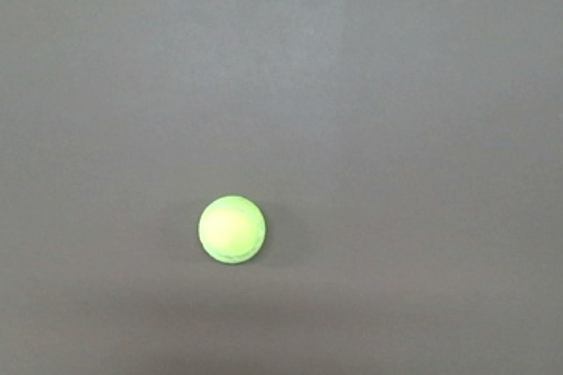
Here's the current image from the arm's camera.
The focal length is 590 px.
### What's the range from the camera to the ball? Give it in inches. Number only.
22.2

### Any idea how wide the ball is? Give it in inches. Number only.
2.7

